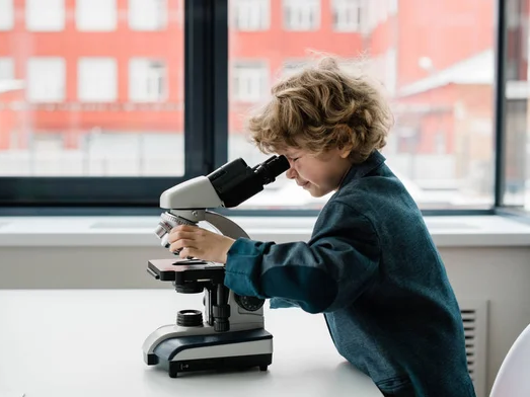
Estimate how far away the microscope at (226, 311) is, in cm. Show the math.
Edge pixels: (234, 159), (215, 370)
True span ≈ 34.2 cm
Span in the image = √((234 - 215)² + (370 - 159)²) = 212 px
Focal length ≈ 720 px
Distance = focal length × true span / span in the image = 720 × 34.2 / 212 = 116.2 cm
